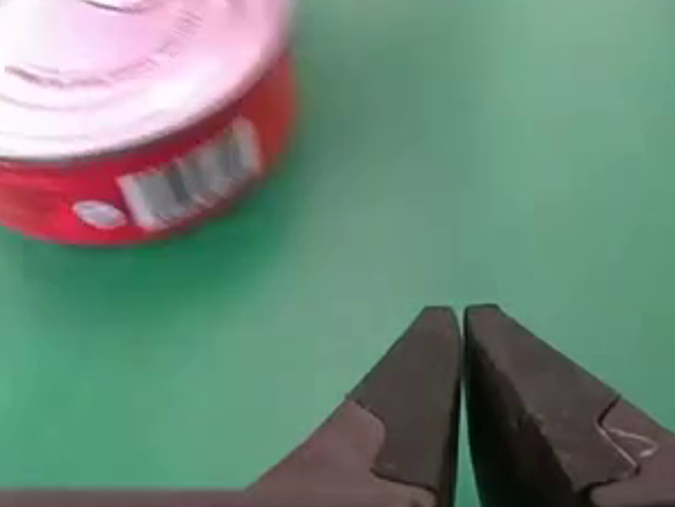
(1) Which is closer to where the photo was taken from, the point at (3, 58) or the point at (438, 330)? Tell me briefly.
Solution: The point at (438, 330), by the look of it.
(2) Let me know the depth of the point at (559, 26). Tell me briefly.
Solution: The depth is 7.8 inches.
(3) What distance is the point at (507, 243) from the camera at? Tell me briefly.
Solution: The depth is 6.4 inches.
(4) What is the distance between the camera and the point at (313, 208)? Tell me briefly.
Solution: Close to 6.6 inches.
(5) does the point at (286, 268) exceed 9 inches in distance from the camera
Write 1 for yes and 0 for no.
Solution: 0
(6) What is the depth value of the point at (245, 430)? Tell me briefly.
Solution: 5.6 inches, roughly.
